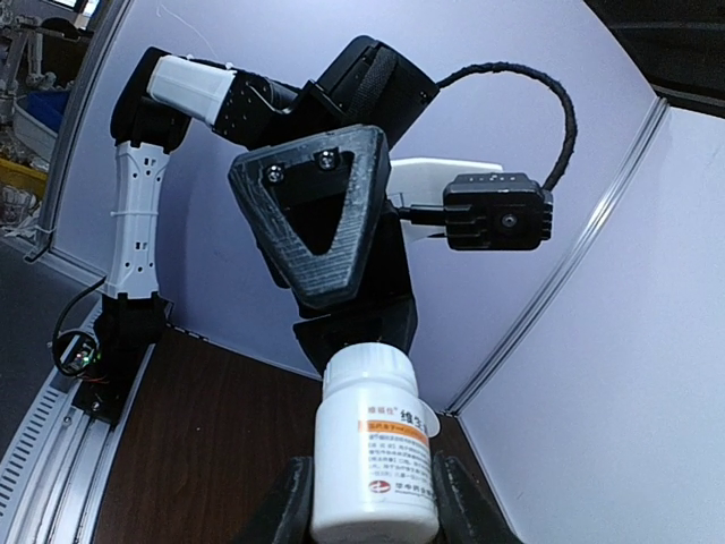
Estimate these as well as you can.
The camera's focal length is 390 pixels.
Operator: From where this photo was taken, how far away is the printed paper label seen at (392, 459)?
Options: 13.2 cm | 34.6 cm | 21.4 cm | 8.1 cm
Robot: 8.1 cm
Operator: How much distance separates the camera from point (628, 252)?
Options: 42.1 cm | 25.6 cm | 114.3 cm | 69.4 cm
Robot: 69.4 cm
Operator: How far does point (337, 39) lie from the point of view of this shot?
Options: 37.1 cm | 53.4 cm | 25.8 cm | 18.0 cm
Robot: 53.4 cm
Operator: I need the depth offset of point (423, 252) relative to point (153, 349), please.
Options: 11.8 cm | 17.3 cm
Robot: 17.3 cm
